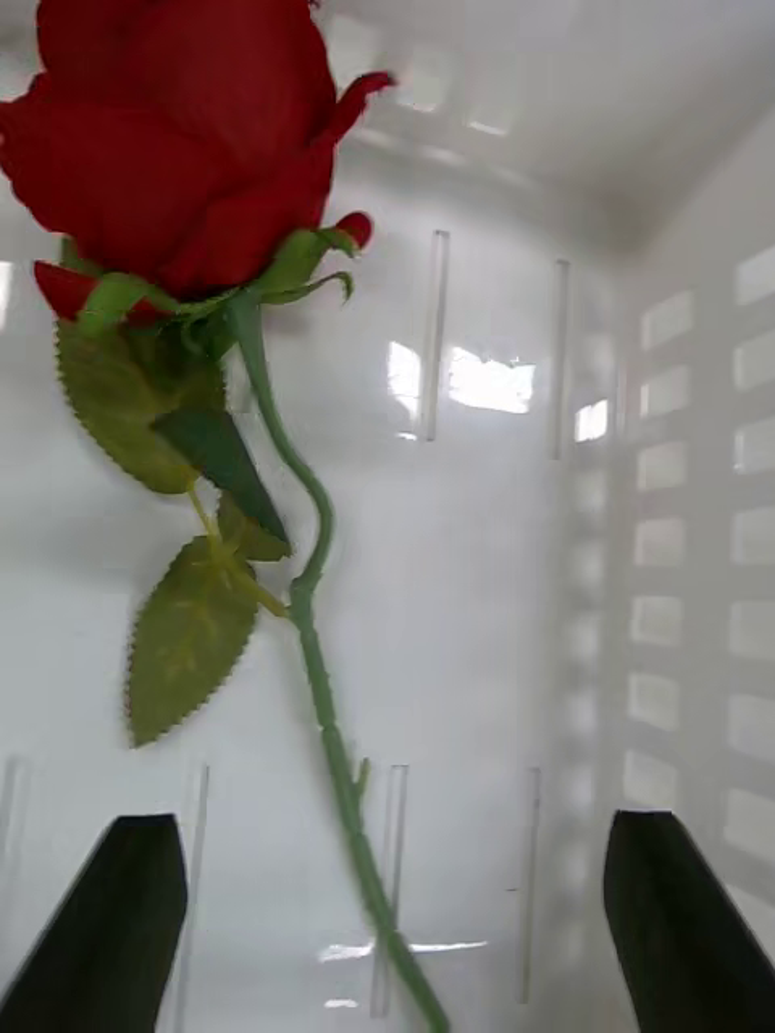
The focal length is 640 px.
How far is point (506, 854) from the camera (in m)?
0.203
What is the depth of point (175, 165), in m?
0.135
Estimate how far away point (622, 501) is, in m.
0.224
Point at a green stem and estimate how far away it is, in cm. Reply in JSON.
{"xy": [242, 313], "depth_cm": 16.2}
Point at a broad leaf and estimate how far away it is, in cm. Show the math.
Position in the image: (197, 622)
Edges: (129, 724), (231, 571)
Apparent size = sqrt((231 - 129)**2 + (724 - 571)**2) = 184 px
Actual size ~ 5.1 cm
Distance = focal length * actual size / apparent size = 640 * 5.1 / 184 = 17.7 cm
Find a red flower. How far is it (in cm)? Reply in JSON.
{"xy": [184, 149], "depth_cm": 13.3}
